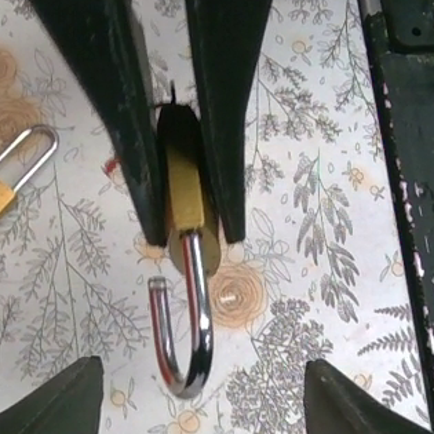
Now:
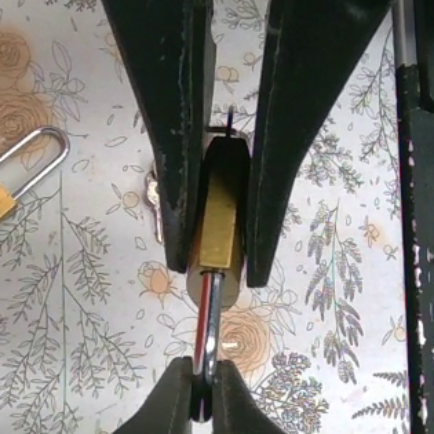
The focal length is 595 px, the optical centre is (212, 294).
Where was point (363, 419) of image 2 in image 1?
[369, 355]
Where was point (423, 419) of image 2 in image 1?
[432, 349]
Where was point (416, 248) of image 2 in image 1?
[404, 185]
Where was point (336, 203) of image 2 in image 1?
[317, 153]
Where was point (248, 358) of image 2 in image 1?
[247, 309]
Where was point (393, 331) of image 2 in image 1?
[389, 267]
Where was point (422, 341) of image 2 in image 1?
[421, 273]
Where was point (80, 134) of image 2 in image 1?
[67, 127]
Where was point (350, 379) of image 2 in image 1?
[351, 318]
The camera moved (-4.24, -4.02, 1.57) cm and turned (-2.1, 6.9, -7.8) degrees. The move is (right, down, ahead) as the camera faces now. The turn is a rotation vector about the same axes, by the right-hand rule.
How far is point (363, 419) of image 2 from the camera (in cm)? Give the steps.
Same point in image 1: (369, 355)
Lens distortion: small
Corrected for the turn = (369, 355) rotated by (2.1, -6.9, 7.8) degrees = (286, 347)
Shift in x = 286 - 363 = -77 px
Pixels from centre = 286 - 212 = 74 px
Depth = (focal length · move right - pixels from centre · move ahead) / shift = (595 · (-4.24) - 74 · 1.57) / (-77) = (-2522.8 - 116.18) / (-77) = -2638.98 / (-77) = 34.3 cm
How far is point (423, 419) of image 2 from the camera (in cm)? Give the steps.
Same point in image 1: (432, 349)
Lens distortion: small
Corrected for the turn = (432, 349) rotated by (2.1, -6.9, 7.8) degrees = (346, 349)
Shift in x = 346 - 423 = -77 px
Pixels from centre = 346 - 212 = 134 px
Depth = (focal length · move right - pixels from centre · move ahead) / shift = (595 · (-4.24) - 134 · 1.57) / (-77) = (-2522.8 - 210.38) / (-77) = -2733.18 / (-77) = 35.5 cm
